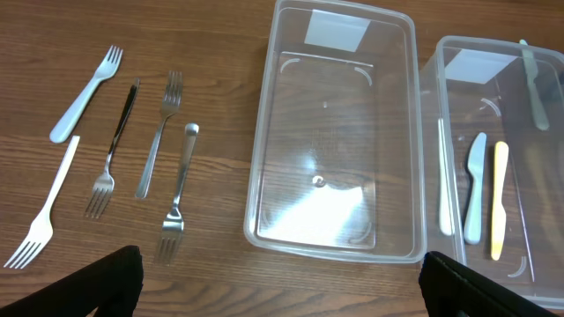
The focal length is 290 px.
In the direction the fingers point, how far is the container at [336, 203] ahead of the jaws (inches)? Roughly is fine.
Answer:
10 in
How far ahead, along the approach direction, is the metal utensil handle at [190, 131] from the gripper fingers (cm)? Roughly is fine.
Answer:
30 cm
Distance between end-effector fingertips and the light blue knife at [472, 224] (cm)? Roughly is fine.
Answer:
39 cm
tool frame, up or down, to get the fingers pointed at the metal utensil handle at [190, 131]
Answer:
Down
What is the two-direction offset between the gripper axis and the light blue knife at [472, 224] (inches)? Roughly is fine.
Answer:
Right by 10 in and down by 7 in
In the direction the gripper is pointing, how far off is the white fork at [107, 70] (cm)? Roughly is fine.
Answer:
36 cm
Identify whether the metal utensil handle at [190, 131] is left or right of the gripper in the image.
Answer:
Left
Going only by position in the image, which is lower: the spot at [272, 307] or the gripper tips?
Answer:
The spot at [272, 307]
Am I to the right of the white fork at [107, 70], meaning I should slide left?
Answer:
Yes
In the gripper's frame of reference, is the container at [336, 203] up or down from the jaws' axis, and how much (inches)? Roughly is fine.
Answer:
Down by 6 in
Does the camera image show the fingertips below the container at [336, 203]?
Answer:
Yes
